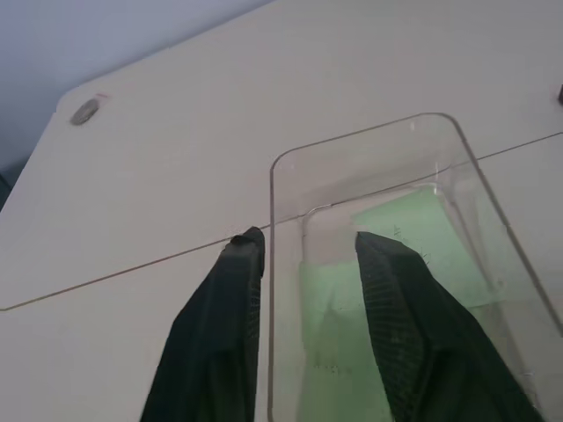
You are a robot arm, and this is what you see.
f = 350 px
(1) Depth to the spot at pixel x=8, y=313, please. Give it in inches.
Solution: Estimated at 12.7 inches.
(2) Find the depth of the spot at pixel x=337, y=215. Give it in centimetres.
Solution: Somewhere near 25.8 centimetres.
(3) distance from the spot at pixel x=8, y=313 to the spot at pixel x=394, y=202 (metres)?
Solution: Somewhere around 0.362 metres.
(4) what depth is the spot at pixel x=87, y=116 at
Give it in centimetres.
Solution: The camera is 54.5 centimetres from the spot at pixel x=87, y=116.
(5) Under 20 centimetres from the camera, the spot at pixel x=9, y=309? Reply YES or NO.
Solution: NO
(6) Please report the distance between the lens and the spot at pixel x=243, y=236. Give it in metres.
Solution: Depth: 0.096 metres.
